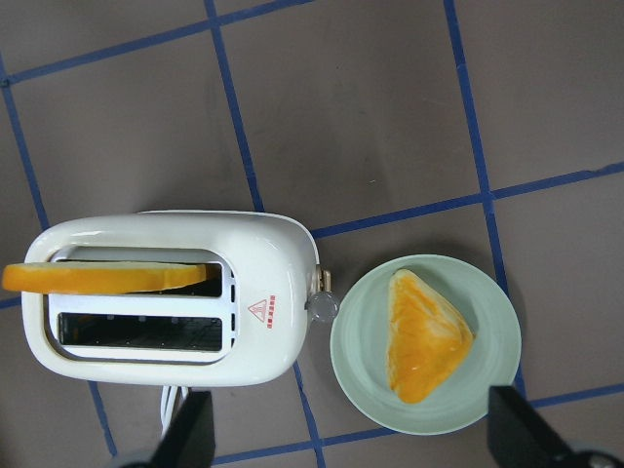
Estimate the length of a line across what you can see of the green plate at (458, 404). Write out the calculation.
Actual size ~ 19.7 cm
Edge pixels: (365, 415), (482, 272)
Size in the image = sqrt((482 - 365)**2 + (415 - 272)**2) = 185 px
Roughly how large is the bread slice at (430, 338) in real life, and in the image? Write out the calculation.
Actual size ~ 11.2 cm
Edge pixels: (428, 394), (432, 288)
Size in the image = sqrt((432 - 428)**2 + (394 - 288)**2) = 106 px
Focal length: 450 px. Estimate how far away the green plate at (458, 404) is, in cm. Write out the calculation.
Depth = focal length * actual size / size in the image = 450 * 19.7 / 185 = 47.9 cm
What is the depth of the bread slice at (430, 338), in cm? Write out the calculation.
Depth = focal length * actual size / size in the image = 450 * 11.2 / 106 = 47.5 cm
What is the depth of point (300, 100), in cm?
47.6
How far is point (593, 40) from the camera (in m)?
0.448
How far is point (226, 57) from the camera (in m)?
0.475
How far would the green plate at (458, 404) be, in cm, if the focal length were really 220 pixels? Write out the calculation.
Depth = focal length * actual size / size in the image = 220 * 19.7 / 185 = 23.4 cm
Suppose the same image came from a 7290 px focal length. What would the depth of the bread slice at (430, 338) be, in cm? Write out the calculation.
Depth = focal length * actual size / size in the image = 7290 * 11.2 / 106 = 770.3 cm
